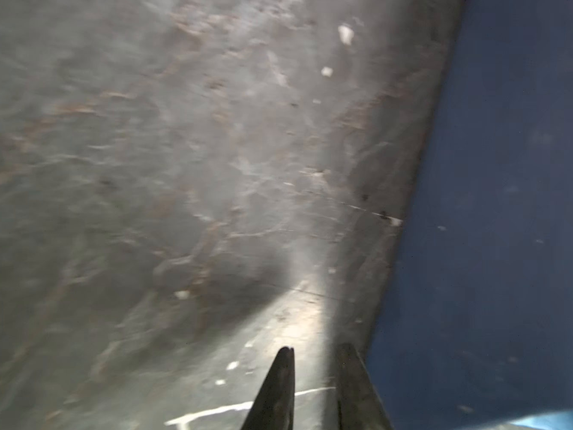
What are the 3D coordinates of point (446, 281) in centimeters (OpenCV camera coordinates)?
(5.7, 2.2, 9.8)

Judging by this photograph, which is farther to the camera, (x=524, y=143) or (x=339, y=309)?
(x=339, y=309)

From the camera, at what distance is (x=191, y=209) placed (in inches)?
4.20

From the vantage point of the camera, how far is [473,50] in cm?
11.0

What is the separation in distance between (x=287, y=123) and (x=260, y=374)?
0.096m

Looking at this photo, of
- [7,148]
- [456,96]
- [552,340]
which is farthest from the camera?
[456,96]

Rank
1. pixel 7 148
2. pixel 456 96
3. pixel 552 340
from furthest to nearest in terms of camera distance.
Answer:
pixel 456 96, pixel 7 148, pixel 552 340

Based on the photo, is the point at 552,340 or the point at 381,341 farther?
the point at 381,341

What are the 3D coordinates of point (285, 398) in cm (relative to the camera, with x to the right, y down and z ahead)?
(0.0, 4.3, 7.5)

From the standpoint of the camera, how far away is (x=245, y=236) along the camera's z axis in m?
0.113

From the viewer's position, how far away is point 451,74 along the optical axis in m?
0.121

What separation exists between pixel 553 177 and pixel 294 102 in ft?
0.282

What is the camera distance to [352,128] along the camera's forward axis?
4.64 inches

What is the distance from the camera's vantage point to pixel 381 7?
114 millimetres

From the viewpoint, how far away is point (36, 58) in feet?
0.297

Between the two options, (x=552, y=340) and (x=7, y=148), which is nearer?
(x=552, y=340)

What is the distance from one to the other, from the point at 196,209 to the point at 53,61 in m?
0.057

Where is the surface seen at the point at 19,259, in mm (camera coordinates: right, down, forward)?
(-80, 12, 97)

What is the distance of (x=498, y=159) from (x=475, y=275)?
3.7cm

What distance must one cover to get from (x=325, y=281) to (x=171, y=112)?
8.5cm

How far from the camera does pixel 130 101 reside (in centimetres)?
9.7

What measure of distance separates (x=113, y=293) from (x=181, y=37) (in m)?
0.083

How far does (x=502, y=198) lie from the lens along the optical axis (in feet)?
0.276
